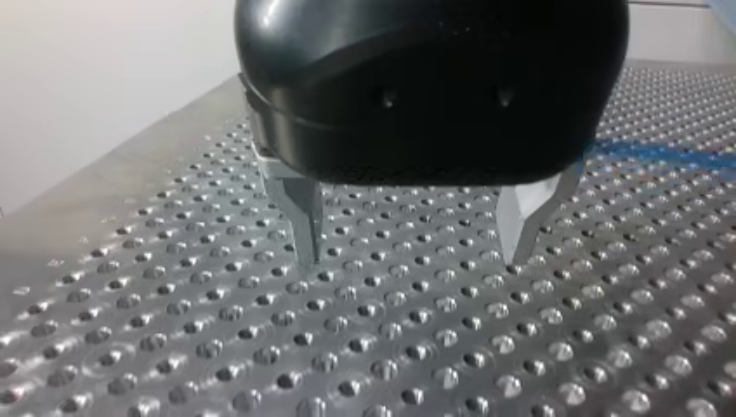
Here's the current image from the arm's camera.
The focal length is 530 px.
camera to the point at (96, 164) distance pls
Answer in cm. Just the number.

31.5

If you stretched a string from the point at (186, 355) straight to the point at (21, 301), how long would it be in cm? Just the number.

7.4

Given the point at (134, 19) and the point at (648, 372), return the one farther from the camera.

point at (134, 19)

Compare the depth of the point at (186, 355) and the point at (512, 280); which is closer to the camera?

point at (186, 355)

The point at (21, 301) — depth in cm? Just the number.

19.8

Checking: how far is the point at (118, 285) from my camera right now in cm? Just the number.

21.4

